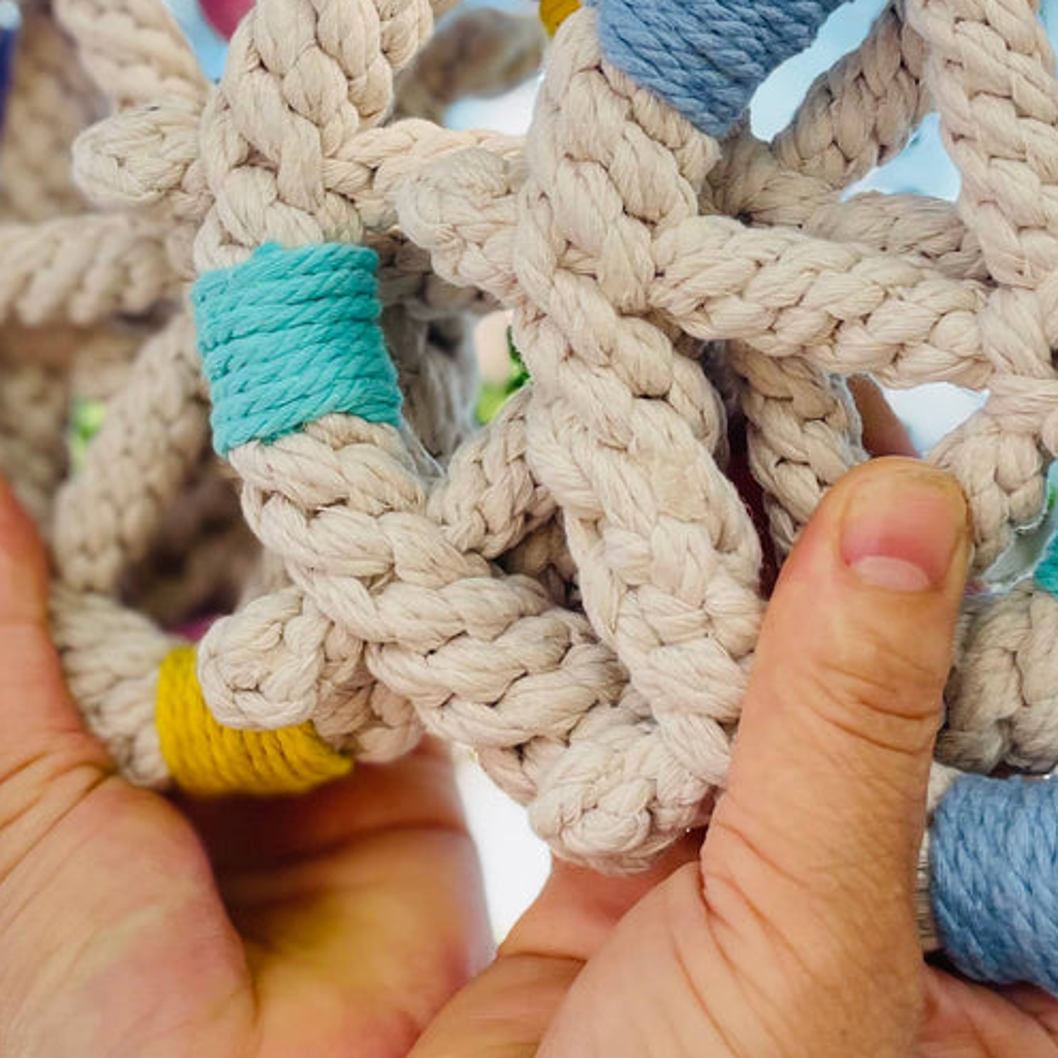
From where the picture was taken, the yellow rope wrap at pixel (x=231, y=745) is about 38 centimeters away.
